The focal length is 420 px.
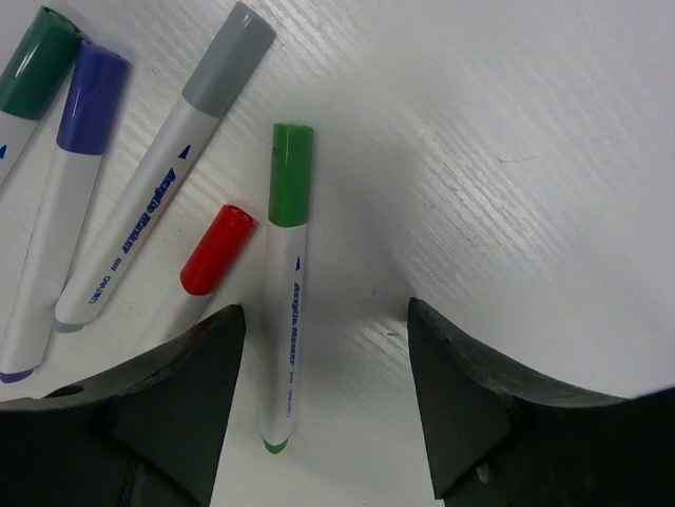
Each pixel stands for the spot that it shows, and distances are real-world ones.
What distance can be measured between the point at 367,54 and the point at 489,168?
0.172 feet

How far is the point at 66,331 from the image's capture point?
0.143 meters

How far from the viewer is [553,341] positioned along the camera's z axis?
0.158 meters

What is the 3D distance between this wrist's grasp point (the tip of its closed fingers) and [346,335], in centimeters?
1.3

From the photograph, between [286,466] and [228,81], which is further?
[286,466]

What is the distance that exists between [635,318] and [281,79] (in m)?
0.153

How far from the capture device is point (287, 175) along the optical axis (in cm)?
12.6

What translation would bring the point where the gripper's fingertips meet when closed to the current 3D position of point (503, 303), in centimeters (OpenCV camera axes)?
(6.5, -0.2, 0.2)

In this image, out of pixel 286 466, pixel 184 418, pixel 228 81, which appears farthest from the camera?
pixel 286 466

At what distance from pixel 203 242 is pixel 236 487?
0.365 ft

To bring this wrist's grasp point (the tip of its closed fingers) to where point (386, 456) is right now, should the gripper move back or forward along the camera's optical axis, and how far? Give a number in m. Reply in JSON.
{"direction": "forward", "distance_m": 0.025}

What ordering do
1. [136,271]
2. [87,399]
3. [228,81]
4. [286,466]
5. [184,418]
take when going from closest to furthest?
[87,399] → [184,418] → [228,81] → [136,271] → [286,466]

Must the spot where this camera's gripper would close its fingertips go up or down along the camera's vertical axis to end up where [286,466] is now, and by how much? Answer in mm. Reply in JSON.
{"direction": "down", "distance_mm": 69}

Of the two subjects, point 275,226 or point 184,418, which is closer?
point 184,418

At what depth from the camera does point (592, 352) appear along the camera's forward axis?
160 mm

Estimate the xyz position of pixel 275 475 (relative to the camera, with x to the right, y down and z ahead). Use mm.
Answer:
(-27, 93, 175)

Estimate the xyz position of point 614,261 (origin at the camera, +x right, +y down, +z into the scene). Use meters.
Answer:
(0.098, 0.002, 0.147)

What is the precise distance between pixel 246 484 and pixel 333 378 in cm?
6.5

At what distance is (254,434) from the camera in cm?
16.8

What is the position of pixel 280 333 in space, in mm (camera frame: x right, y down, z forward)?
(-20, 26, 144)

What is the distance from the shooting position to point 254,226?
137mm

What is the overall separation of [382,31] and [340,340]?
103mm

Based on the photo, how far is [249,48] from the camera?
0.384ft

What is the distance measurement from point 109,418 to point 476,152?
0.394 feet

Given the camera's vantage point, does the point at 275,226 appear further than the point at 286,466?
No

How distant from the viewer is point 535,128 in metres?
0.131

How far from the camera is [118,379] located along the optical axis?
0.082 meters
